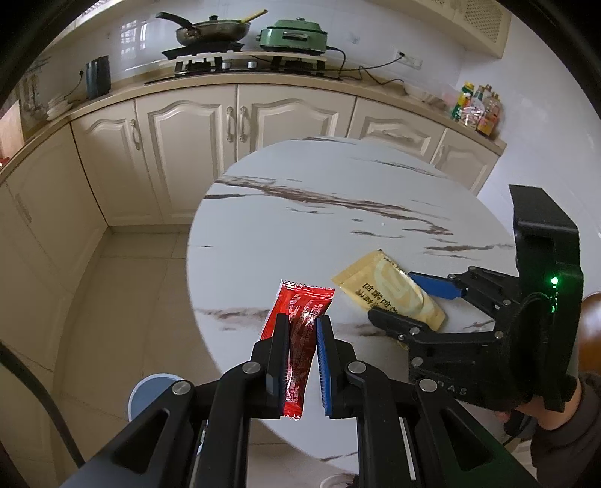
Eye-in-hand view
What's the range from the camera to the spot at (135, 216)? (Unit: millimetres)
Roughly 990 millimetres
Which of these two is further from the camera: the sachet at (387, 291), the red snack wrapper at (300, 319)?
The sachet
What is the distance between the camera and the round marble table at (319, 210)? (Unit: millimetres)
Roughly 289 millimetres
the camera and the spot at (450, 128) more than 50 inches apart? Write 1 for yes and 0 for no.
0
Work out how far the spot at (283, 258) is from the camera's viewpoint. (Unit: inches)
Roughly 9.2 inches
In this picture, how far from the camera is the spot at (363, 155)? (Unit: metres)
Roughly 0.425 metres
